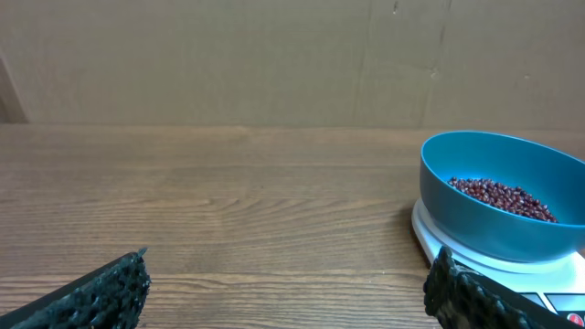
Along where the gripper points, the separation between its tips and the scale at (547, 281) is 12 cm.
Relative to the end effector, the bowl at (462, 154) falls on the right.
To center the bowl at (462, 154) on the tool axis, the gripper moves 20 cm right and 7 cm down.
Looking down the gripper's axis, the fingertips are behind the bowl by 26 cm.
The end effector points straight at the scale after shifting 23 cm right and 14 cm down.
